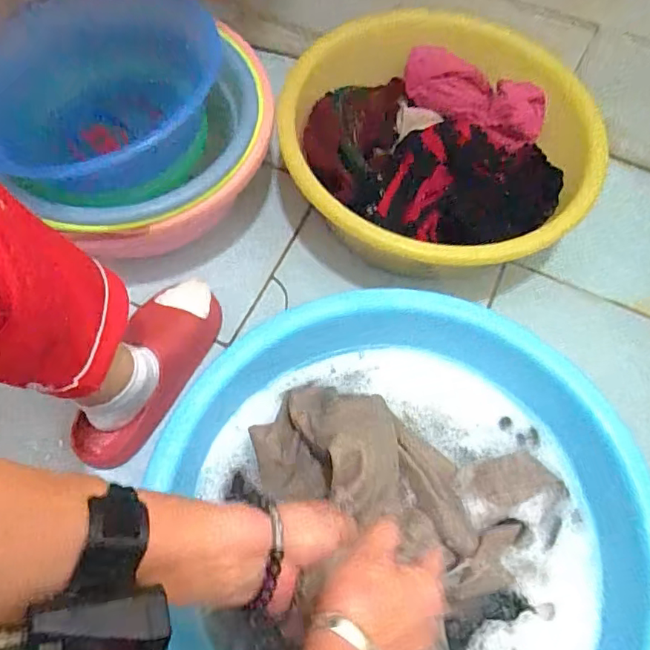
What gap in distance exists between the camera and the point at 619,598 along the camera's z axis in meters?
0.48

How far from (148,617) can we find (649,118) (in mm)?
937

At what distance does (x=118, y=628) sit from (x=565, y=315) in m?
0.69

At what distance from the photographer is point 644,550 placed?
1.559 feet

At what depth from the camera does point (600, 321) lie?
0.78 meters

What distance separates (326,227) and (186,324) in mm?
256

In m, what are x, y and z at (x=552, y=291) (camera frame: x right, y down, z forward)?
(0.331, -0.049, 0.788)

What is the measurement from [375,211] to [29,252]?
423mm

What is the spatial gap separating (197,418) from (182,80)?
442 mm

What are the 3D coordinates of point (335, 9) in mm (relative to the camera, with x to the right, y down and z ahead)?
(18, -532, 913)

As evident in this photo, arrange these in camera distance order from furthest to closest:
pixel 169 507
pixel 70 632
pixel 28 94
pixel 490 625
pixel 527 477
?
pixel 28 94, pixel 527 477, pixel 490 625, pixel 169 507, pixel 70 632

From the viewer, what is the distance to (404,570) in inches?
14.74

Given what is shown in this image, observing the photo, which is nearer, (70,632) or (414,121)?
(70,632)

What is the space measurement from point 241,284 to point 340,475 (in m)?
0.41

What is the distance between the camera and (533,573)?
1.662ft

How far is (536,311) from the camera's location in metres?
0.78

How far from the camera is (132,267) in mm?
758

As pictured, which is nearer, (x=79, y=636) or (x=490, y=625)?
(x=79, y=636)

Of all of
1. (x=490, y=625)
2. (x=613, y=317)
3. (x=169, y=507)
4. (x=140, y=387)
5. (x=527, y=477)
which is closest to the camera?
(x=169, y=507)

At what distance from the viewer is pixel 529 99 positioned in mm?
798

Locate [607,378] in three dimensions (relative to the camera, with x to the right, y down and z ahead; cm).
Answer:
(38.8, 7.3, 74.5)

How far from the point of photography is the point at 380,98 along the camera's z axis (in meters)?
0.81

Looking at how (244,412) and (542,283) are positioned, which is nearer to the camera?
(244,412)
